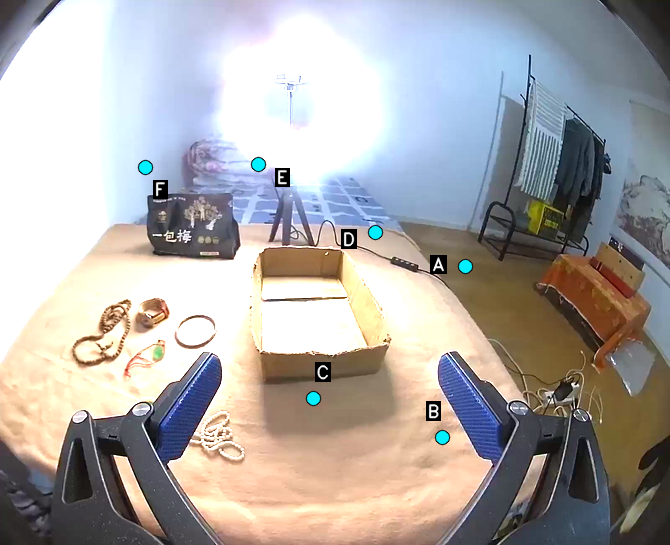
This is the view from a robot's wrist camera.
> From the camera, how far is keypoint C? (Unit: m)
About 0.299 meters.
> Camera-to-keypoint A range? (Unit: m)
Depth: 1.463 meters.
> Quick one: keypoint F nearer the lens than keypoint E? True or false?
True
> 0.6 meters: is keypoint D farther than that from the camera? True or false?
True
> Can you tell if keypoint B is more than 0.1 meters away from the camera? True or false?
True
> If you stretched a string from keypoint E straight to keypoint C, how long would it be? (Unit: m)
That's roughly 1.205 meters.
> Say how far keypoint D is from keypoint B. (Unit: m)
Roughly 0.651 meters in a straight line.
